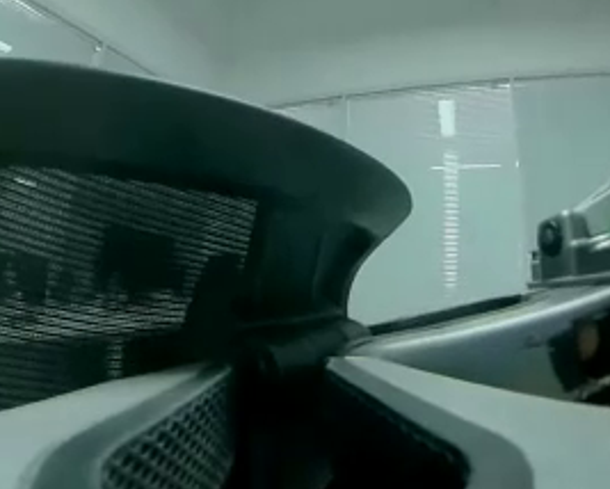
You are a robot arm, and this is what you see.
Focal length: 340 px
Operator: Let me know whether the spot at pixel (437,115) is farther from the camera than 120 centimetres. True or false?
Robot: True
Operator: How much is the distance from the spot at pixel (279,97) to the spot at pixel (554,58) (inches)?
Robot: 81.7 inches
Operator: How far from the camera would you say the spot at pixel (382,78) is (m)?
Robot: 2.335 metres
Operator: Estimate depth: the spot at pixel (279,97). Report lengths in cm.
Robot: 264.5 centimetres
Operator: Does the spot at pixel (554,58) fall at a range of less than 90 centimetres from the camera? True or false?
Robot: False
